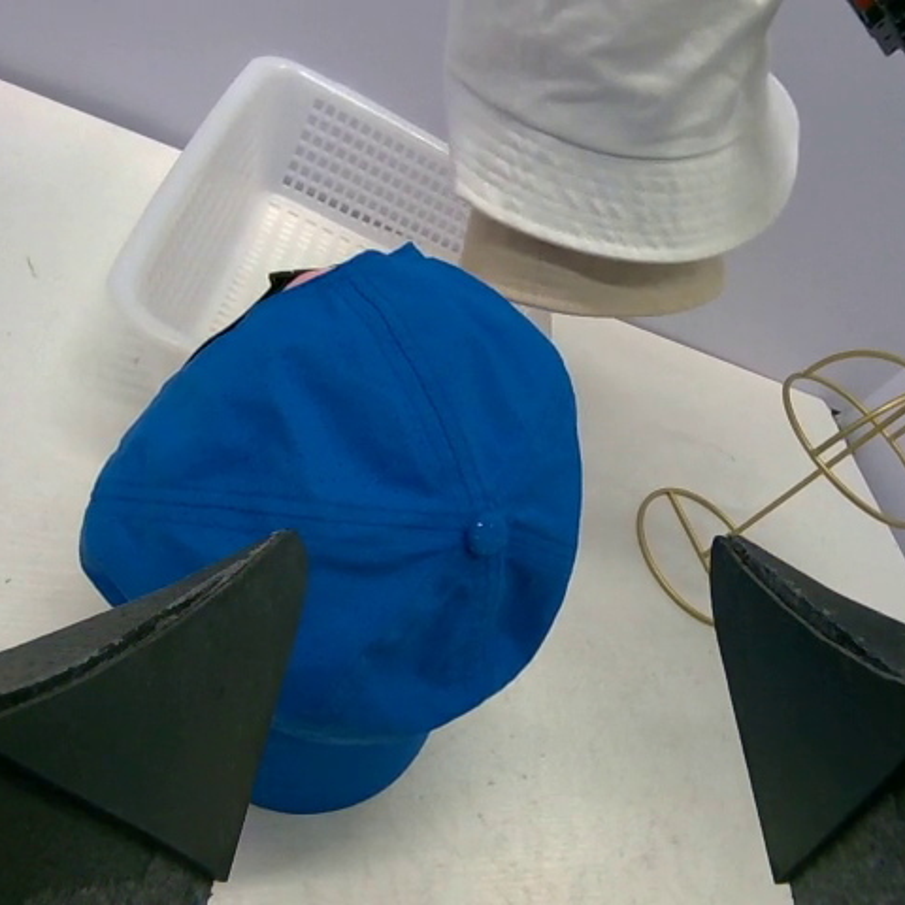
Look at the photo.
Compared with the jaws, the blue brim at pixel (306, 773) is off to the left.
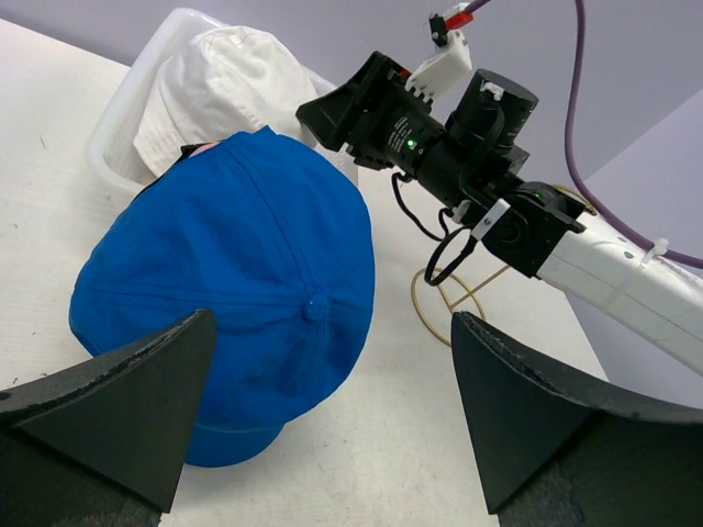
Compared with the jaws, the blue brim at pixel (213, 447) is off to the left.
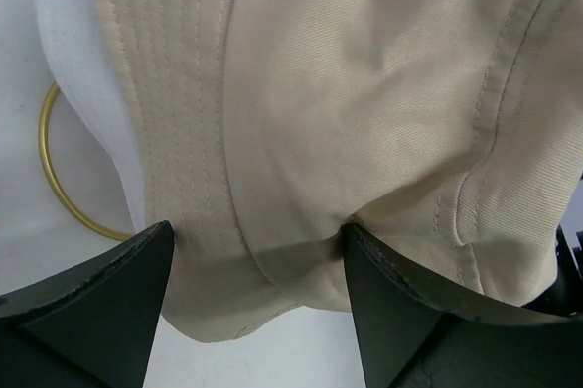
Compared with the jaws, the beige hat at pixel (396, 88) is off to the right.
